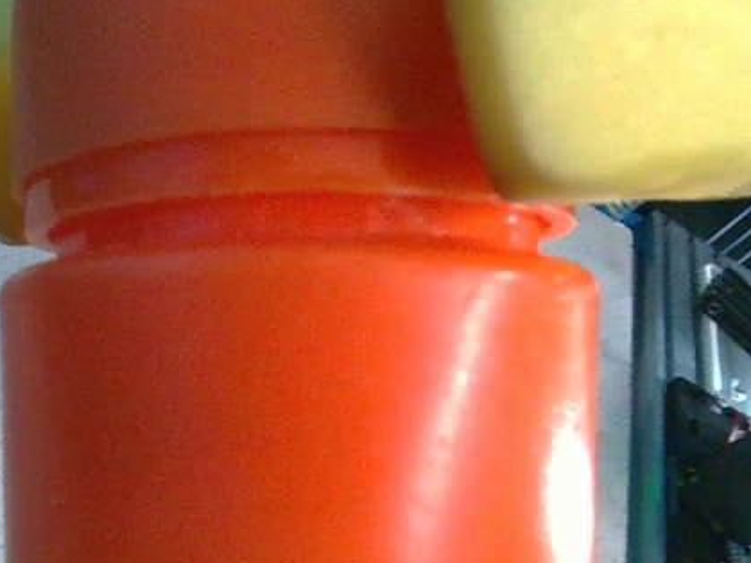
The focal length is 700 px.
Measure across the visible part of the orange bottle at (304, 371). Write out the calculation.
Actual size ≈ 4.7 cm
Edges: (6, 371), (594, 371)
Apparent size = 594 - 6 = 588 px
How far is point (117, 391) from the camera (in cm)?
4.8
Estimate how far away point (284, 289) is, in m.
0.045
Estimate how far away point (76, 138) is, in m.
0.051
